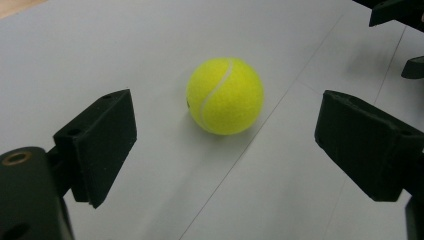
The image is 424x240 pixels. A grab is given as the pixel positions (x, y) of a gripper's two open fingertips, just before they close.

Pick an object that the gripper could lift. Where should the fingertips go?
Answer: [[174, 85], [270, 118]]

